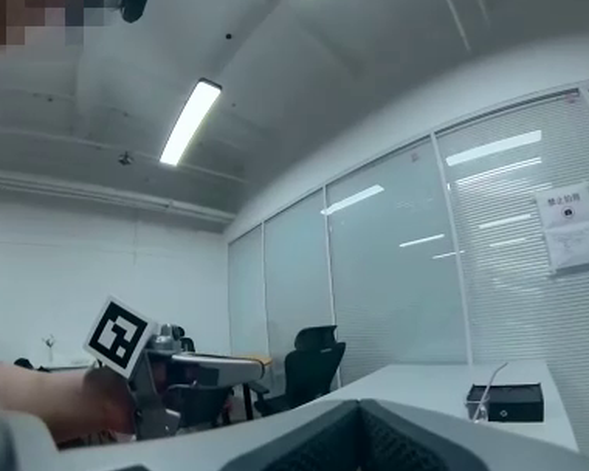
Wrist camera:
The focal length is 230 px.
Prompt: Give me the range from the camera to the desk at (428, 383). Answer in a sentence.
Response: It's roughly 85.4 cm from the lens.

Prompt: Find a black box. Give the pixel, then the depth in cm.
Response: (513, 402), 36.1 cm

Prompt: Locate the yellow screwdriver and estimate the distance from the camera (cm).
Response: There isn't a yellow screwdriver in this view.

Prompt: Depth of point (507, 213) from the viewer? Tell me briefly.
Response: 102.4 cm or so.

